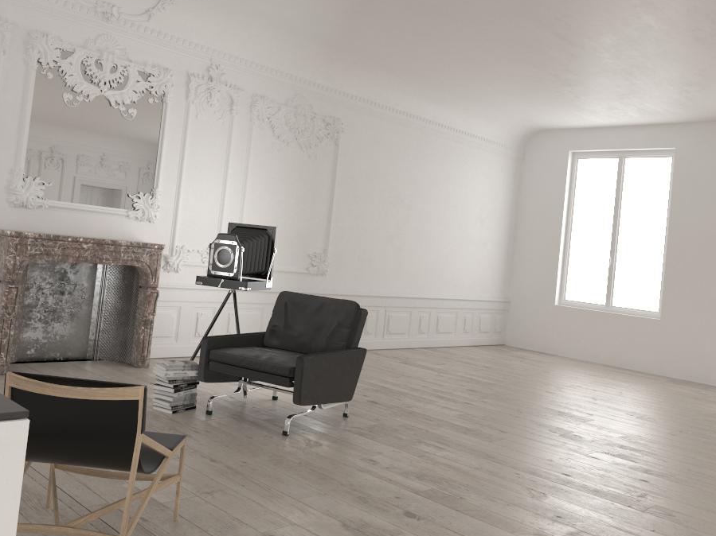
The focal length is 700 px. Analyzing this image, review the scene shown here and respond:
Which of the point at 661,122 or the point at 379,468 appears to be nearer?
the point at 379,468

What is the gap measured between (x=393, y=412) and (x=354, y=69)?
15.7 feet

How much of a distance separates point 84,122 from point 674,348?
871cm

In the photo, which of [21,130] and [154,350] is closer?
[21,130]

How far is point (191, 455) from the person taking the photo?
4.46 meters

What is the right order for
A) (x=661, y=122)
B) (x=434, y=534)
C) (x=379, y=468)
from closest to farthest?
(x=434, y=534), (x=379, y=468), (x=661, y=122)

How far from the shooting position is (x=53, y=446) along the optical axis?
283cm

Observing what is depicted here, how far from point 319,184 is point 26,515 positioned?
6303 millimetres

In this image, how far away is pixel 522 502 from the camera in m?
4.26

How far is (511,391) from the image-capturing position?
7954 mm

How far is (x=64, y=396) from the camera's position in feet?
8.82

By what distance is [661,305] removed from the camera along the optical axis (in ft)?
35.7

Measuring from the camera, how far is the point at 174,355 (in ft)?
25.5

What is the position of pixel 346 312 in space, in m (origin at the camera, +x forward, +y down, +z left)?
(5.82, 0.36, 0.09)

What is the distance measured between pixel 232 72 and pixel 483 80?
11.1 ft

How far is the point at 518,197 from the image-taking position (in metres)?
12.5

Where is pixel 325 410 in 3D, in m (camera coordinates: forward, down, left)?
(6.06, 1.21, 0.28)

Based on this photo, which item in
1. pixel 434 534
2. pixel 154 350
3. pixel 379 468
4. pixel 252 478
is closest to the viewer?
pixel 434 534

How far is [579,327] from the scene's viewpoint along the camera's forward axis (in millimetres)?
11647

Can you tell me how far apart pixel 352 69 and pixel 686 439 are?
574 centimetres

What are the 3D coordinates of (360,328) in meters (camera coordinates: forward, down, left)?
(5.89, 0.50, -0.02)

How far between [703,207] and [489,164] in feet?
10.9

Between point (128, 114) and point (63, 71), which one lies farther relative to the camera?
point (128, 114)
